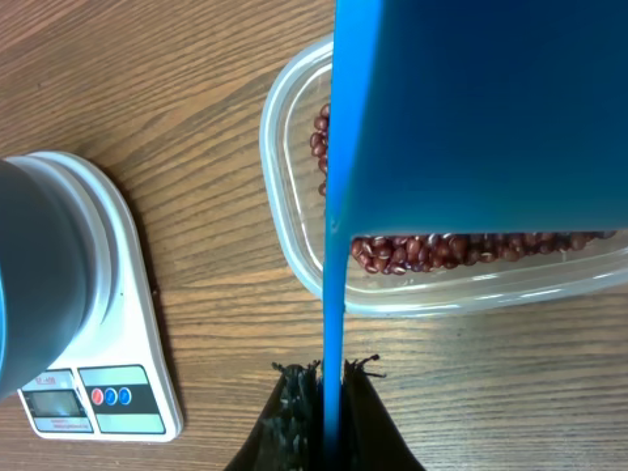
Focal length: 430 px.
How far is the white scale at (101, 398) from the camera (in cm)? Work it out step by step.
True size ~ 20.8 cm
Edge pixels: (89, 164), (102, 440)
Size in pixels = sqrt((102 - 89)**2 + (440 - 164)**2) = 276 px
Distance = focal length * true size / size in pixels = 430 * 20.8 / 276 = 32.4 cm
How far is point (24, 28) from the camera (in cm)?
32.7
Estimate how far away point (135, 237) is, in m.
0.293
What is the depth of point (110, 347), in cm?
29.8
